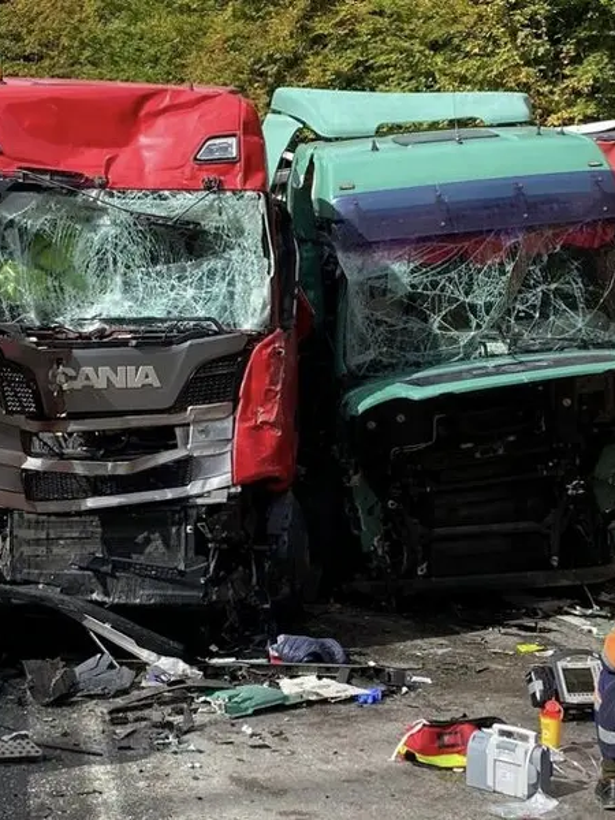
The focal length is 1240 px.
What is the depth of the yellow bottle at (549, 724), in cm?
515.2
